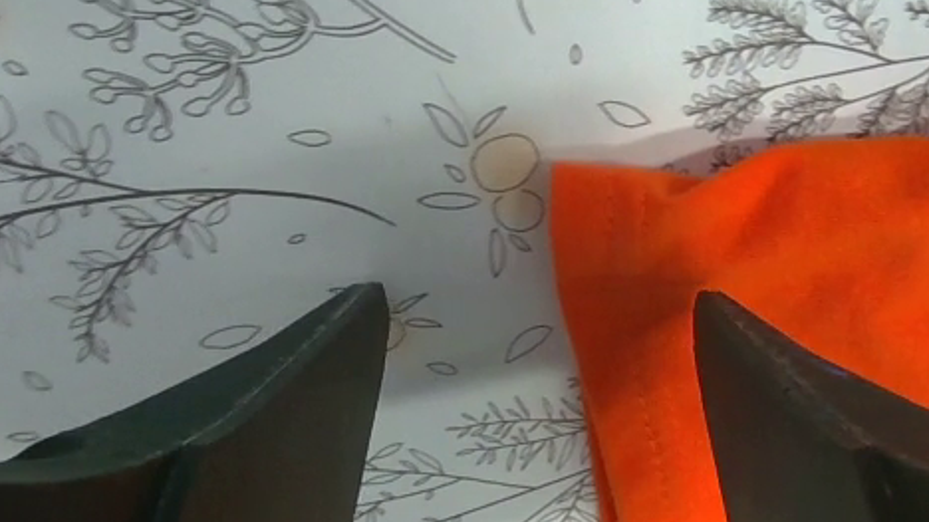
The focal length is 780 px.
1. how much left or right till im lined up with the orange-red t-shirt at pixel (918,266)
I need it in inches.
Right 3.1 inches
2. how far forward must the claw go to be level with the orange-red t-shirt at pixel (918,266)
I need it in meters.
0.013 meters
